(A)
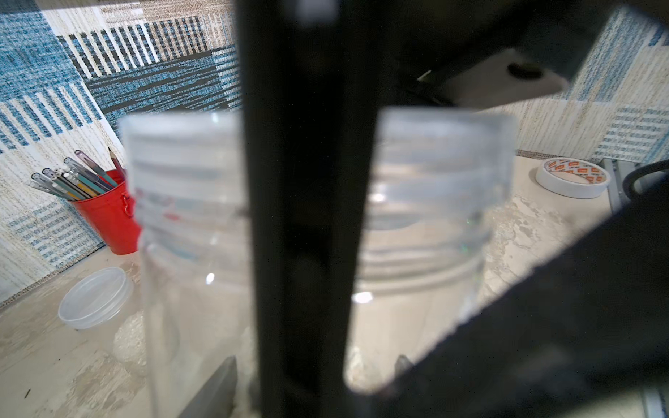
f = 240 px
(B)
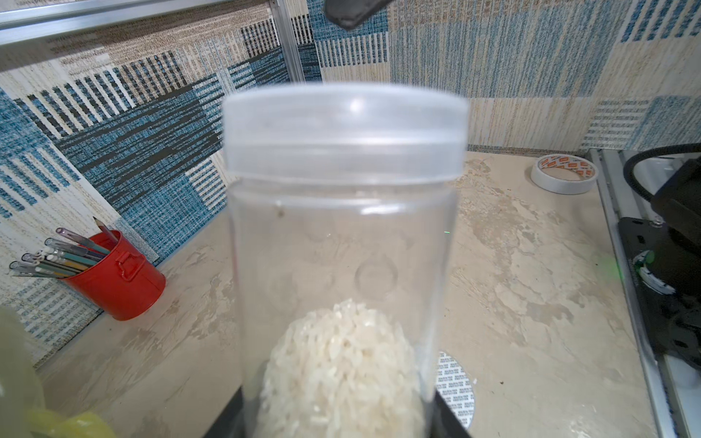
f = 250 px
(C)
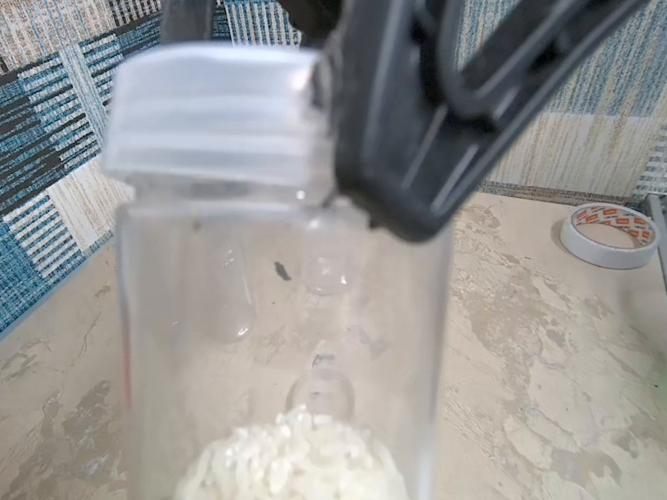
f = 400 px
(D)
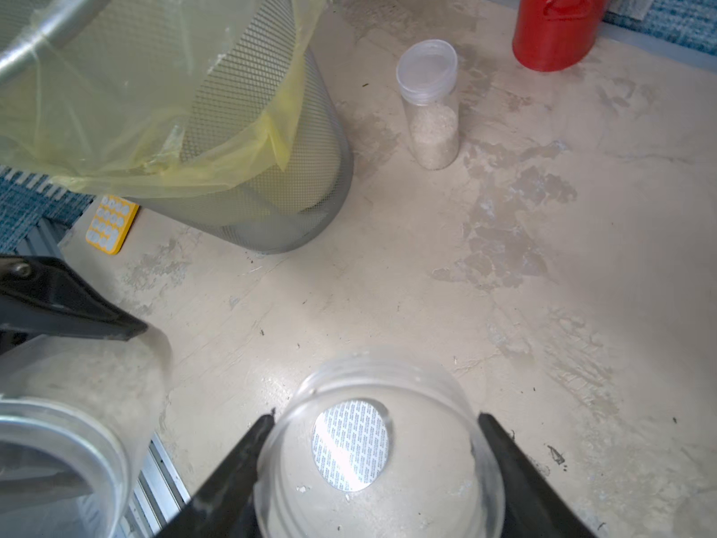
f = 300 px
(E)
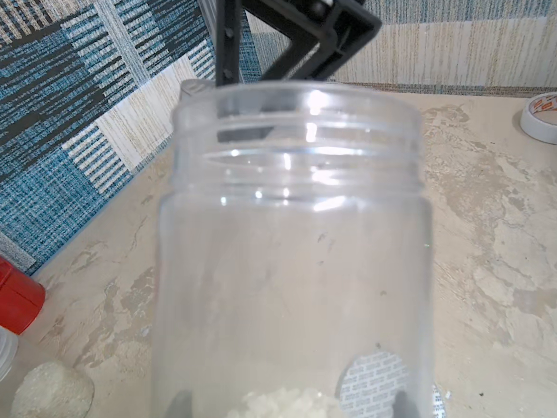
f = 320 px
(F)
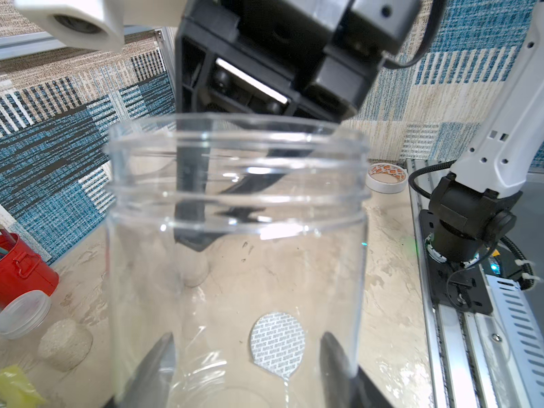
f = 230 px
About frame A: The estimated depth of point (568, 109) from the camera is 0.52 m.
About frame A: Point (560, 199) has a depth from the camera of 0.44 m.
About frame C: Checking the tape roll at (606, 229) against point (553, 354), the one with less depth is point (553, 354).
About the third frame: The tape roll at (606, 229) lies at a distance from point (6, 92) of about 0.77 m.
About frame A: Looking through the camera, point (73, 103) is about 0.38 m away.
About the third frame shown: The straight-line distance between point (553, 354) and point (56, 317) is 0.56 m.
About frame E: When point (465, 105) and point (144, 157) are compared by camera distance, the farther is point (144, 157).
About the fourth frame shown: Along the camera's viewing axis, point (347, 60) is 0.47 m out.
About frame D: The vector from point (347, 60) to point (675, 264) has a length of 0.48 m.
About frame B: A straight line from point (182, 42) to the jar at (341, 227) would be 0.63 m long.
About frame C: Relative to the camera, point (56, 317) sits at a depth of 0.46 m.
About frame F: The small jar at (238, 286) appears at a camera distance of 0.07 m.
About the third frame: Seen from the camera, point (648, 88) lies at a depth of 0.54 m.
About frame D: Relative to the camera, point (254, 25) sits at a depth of 0.18 m.
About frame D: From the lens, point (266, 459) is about 0.09 m away.
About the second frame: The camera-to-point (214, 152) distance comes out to 0.60 m.
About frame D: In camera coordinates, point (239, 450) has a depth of 0.08 m.
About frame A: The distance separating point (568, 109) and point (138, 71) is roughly 0.86 m.
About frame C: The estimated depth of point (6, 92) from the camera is 0.46 m.
